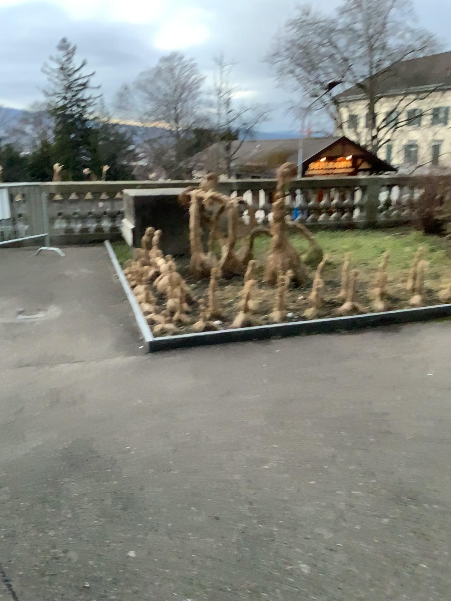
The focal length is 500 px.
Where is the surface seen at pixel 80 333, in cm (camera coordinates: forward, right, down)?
(423, -123, 33)

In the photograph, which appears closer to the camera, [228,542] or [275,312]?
[228,542]

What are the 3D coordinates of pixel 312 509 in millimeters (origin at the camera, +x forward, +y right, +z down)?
(2119, 373, 914)

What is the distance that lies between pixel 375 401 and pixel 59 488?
1855mm

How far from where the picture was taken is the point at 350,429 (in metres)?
2.73

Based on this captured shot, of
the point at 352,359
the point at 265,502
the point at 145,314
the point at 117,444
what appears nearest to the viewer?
the point at 265,502

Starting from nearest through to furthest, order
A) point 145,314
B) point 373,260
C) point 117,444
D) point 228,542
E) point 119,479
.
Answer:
point 228,542, point 119,479, point 117,444, point 145,314, point 373,260

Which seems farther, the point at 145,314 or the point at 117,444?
the point at 145,314

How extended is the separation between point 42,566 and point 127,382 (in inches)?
60.7

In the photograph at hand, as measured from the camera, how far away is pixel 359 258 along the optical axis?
4980 millimetres

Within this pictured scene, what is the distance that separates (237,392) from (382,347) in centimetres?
134

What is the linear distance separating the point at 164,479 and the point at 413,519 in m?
1.09

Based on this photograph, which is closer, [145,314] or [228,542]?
[228,542]

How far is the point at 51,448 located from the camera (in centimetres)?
256

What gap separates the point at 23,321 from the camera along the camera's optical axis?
14.7 ft

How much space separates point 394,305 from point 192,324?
196cm

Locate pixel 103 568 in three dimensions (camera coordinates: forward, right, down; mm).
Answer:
(1815, -440, 997)

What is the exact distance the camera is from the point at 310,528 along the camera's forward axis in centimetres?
201

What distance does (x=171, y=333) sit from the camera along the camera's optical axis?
407 centimetres

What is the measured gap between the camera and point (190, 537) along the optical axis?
197cm

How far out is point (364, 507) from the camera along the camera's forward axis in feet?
6.98

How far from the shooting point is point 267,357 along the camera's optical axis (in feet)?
12.2

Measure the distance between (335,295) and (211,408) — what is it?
2257 mm
